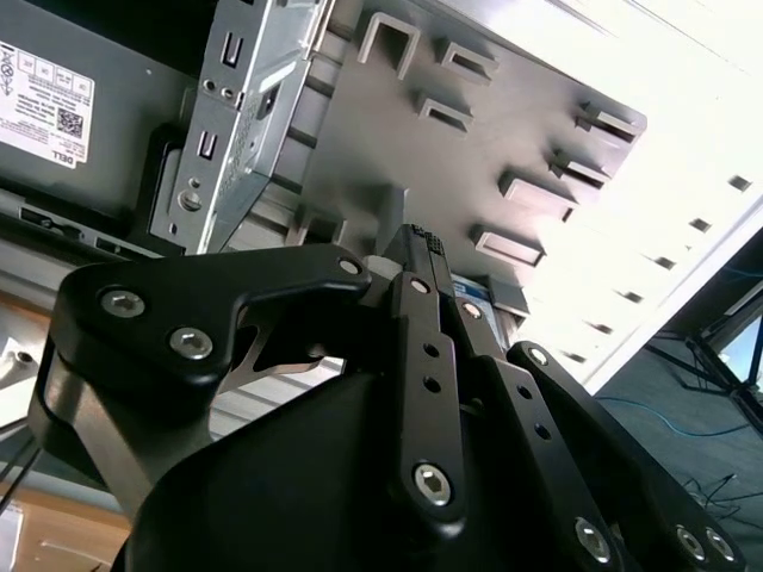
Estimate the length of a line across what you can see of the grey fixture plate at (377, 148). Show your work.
Actual span ≈ 19.6 cm
Edges: (332, 98), (564, 216)
Span in the image = sqrt((564 - 332)^2 + (216 - 98)^2) = 260 px
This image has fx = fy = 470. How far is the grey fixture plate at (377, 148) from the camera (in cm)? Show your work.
Depth = focal length * actual span / span in the image = 470 * 19.6 / 260 = 35.4 cm
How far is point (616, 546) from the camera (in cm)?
6.8
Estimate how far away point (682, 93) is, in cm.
32.6
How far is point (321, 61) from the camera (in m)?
0.326
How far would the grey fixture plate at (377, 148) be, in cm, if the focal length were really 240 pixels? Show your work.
Depth = focal length * actual span / span in the image = 240 * 19.6 / 260 = 18.1 cm
